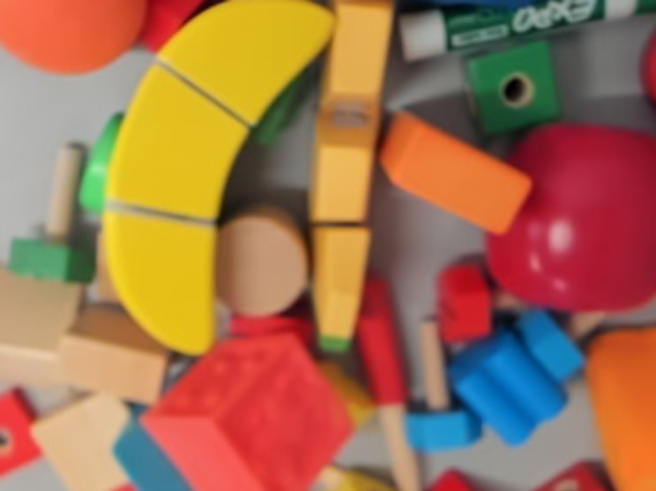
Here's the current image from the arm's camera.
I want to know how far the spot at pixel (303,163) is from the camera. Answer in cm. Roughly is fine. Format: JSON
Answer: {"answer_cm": 40}
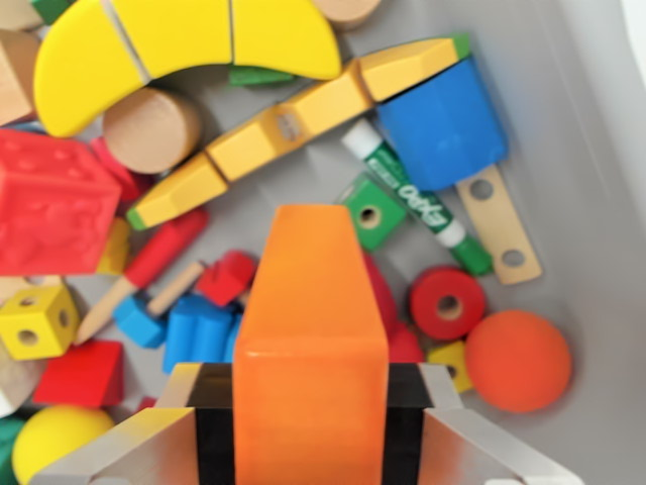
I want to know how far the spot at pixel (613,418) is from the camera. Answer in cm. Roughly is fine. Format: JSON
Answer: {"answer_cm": 28}
